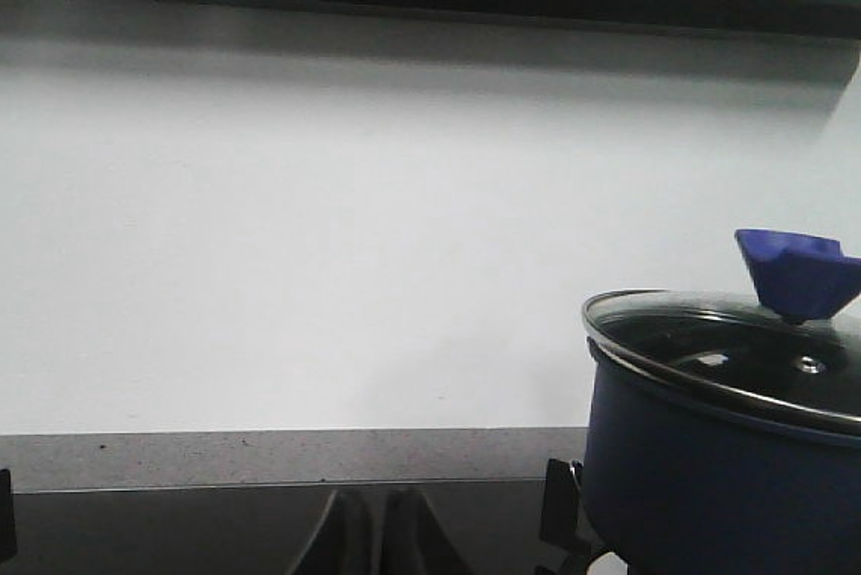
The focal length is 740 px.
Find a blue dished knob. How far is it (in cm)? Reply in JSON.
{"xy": [805, 279], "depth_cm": 29.1}
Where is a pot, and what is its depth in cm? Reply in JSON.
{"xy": [721, 464], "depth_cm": 27.1}
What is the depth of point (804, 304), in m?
0.298
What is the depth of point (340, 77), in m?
0.514
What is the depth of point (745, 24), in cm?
47.8
